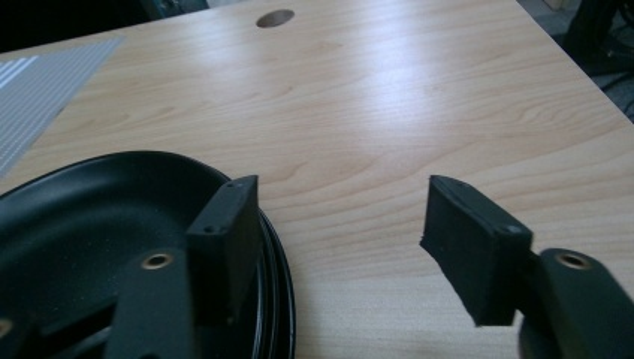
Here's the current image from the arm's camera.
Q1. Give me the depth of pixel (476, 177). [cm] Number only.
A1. 18.6

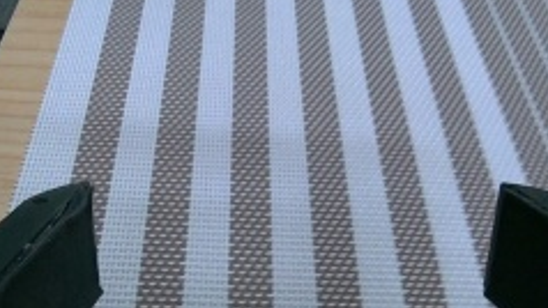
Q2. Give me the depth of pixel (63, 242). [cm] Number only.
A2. 7.9

